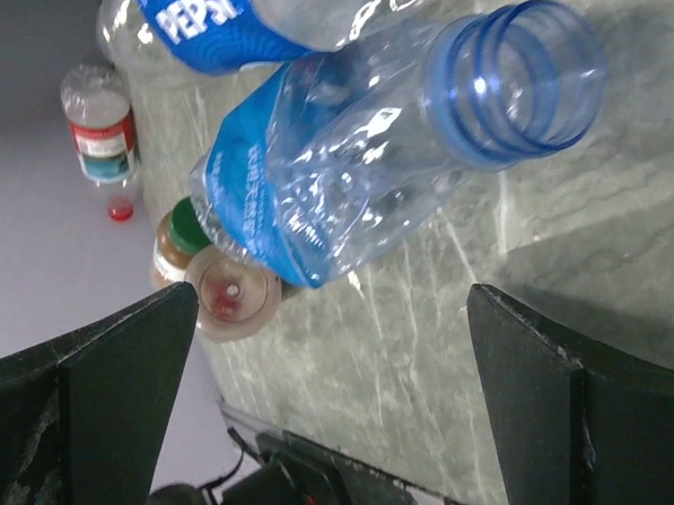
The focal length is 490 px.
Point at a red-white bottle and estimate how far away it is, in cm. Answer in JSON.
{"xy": [95, 101], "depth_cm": 49.7}
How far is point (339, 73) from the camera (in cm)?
15.7
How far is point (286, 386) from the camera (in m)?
0.395
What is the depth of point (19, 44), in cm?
46.0
